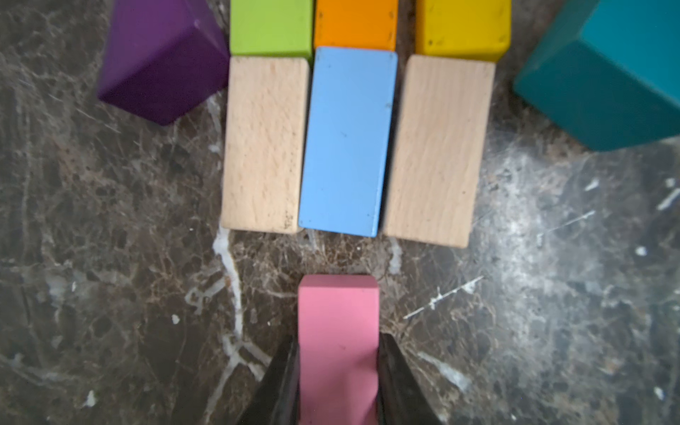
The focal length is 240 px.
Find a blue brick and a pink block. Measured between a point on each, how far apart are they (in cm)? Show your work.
Blue brick: at (355, 74), depth ≈ 8.3 cm
Pink block: at (338, 301), depth ≈ 8.4 cm
Gap in the image plane ≈ 7.5 cm
Depth gap = 8.4 - 8.3 = 0.1 cm
Total distance = sqrt(gap in the image plane^2 + depth gap^2) = sqrt(7.5^2 + 0.1^2) = 7.5 cm
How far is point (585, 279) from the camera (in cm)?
9.2
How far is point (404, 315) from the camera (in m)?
0.098
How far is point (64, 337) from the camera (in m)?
0.111
